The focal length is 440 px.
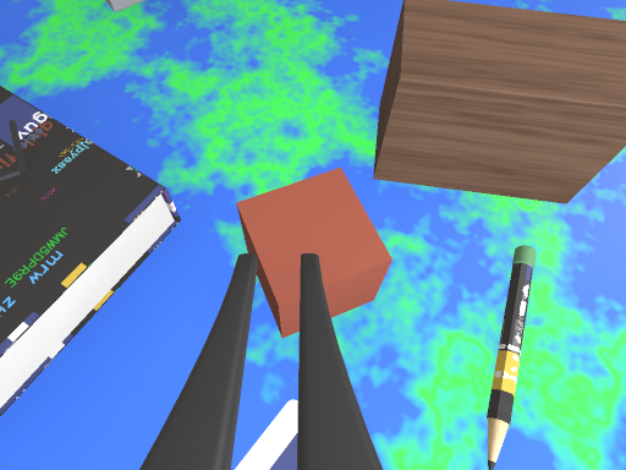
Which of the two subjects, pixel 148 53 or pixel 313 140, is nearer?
pixel 313 140

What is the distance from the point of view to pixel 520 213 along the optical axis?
0.223m

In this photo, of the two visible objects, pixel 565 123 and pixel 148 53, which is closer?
pixel 565 123

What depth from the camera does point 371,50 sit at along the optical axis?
27.5 centimetres

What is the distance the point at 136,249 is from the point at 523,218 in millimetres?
187

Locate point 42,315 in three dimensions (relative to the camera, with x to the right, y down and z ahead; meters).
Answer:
(-0.102, 0.030, 0.166)

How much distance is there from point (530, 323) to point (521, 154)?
0.076 metres

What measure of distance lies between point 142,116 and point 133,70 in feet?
0.123

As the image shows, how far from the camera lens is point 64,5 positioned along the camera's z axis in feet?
0.939

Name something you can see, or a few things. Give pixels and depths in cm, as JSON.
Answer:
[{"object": "cube", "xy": [320, 230], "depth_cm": 16.5}, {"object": "pencil", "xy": [509, 351], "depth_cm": 18.2}, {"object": "block", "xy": [501, 99], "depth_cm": 17.3}]

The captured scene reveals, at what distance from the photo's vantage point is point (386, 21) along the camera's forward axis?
0.947 ft

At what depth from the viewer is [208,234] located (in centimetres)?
21.2

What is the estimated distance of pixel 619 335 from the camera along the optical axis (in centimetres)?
19.5

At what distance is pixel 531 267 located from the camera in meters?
0.200

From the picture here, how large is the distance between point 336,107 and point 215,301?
0.427 ft

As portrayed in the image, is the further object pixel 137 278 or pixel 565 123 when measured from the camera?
pixel 137 278

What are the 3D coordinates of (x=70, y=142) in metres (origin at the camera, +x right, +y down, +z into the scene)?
(-0.109, -0.042, 0.199)

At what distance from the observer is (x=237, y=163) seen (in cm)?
23.2
